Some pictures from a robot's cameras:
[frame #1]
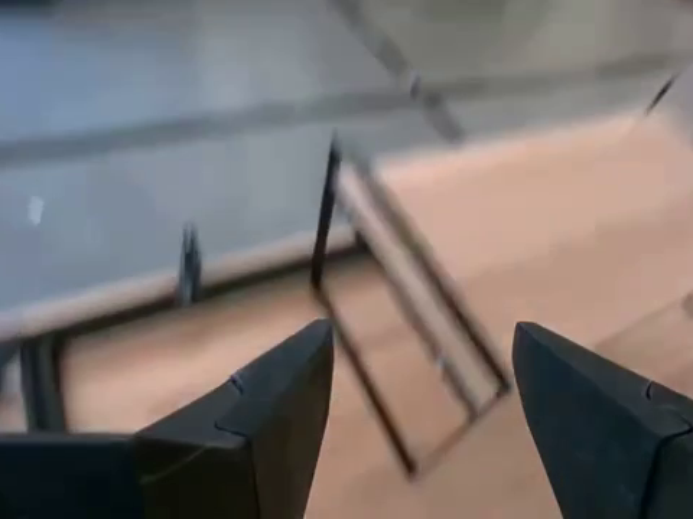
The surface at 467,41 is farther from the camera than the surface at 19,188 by 3.2 feet.
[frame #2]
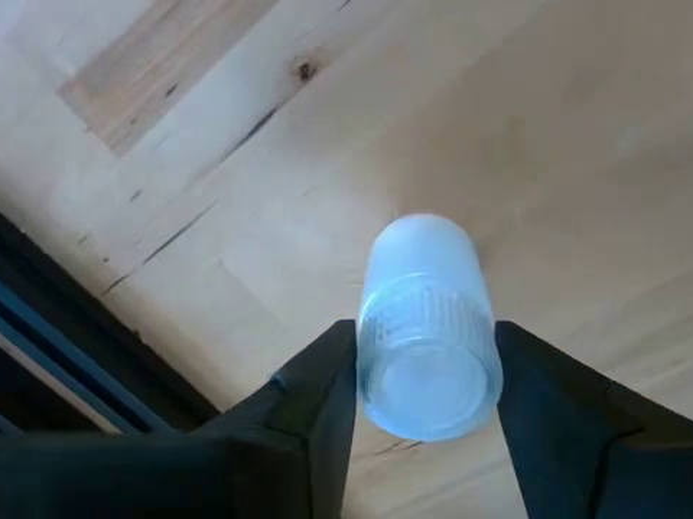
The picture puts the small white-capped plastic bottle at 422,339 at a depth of 0.3 feet.
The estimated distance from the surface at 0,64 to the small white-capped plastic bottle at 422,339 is 0.5 feet.
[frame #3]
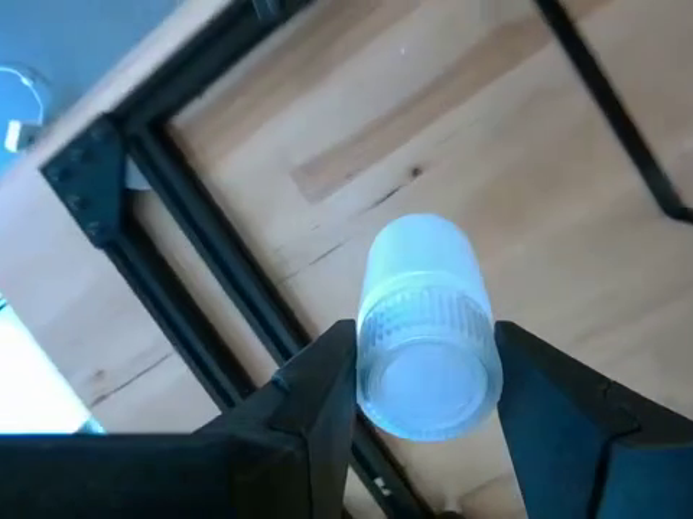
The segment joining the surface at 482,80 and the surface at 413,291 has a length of 0.6 feet.
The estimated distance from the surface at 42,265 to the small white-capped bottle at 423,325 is 1.1 feet.
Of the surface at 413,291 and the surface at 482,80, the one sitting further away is the surface at 482,80.
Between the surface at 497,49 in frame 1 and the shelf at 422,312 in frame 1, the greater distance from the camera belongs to the surface at 497,49 in frame 1.
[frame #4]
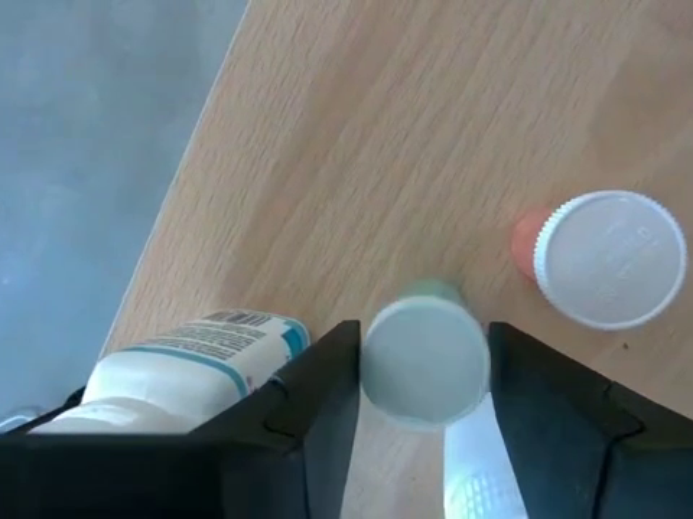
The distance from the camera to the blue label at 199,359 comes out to 0.4 feet.
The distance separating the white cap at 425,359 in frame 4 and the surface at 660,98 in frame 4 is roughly 0.4 feet.
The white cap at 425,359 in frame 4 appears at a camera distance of 0.3 feet.
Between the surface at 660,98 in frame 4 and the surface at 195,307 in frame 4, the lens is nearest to the surface at 660,98 in frame 4.
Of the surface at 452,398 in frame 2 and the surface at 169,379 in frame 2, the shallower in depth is the surface at 452,398 in frame 2.
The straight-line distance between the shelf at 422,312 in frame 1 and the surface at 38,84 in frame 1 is 6.9 feet.
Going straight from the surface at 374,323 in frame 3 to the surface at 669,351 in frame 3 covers 0.8 feet.
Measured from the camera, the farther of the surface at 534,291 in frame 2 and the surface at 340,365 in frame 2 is the surface at 534,291 in frame 2.
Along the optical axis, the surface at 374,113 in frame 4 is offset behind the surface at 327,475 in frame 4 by 0.3 feet.
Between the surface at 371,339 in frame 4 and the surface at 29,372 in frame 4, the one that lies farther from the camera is the surface at 29,372 in frame 4.
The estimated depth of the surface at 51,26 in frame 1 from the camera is 6.9 feet.
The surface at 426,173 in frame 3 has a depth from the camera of 0.9 feet.
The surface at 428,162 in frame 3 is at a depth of 0.9 feet.
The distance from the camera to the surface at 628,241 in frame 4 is 0.3 feet.
